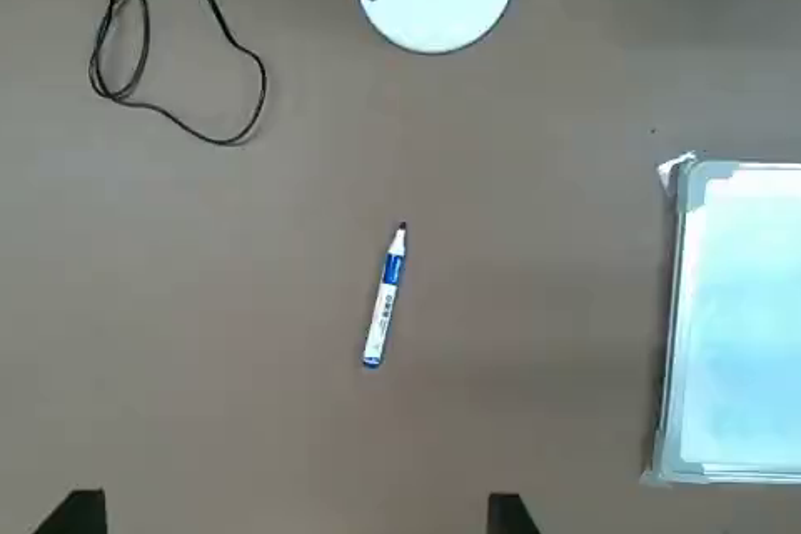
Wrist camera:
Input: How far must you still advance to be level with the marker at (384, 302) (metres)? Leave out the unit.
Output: 0.441
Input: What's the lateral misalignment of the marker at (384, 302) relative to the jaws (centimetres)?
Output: right: 4.6
